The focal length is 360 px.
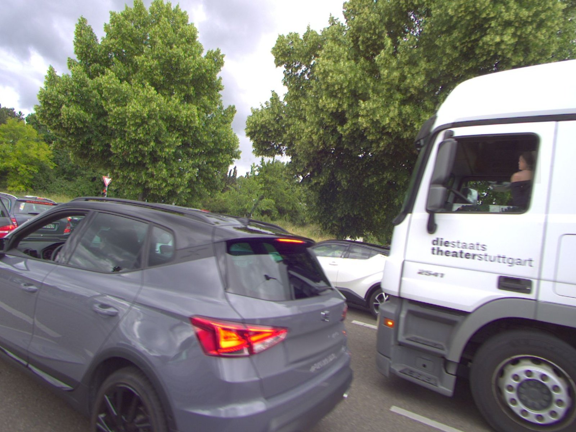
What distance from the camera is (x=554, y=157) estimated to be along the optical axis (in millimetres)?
3106

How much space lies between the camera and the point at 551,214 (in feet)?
10.1

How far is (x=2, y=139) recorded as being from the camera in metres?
55.5

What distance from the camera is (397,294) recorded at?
11.8ft

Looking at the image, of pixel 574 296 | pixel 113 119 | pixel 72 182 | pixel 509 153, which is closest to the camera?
pixel 574 296

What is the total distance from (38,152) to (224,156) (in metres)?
55.8

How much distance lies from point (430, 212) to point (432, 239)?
0.84 ft

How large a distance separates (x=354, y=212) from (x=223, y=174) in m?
12.0

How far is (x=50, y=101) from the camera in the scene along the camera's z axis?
48.9 feet

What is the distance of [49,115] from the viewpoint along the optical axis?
49.7 ft

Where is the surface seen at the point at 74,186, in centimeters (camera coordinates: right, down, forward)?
(-3819, -504, 6263)

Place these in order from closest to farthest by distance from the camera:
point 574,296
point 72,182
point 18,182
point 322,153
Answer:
1. point 574,296
2. point 322,153
3. point 18,182
4. point 72,182

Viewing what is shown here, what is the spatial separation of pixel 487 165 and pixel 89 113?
55.8 feet

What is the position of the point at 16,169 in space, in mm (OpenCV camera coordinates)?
(-45225, -7443, 58125)

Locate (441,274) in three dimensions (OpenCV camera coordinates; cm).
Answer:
(147, 54, 344)

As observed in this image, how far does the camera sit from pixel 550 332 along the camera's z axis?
3.54 metres

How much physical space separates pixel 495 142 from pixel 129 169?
16725mm

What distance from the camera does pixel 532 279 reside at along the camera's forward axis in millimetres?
3074

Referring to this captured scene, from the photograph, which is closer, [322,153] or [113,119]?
[322,153]

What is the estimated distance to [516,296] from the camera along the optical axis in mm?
3128

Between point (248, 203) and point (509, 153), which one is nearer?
point (509, 153)

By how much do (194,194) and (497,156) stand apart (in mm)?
16434
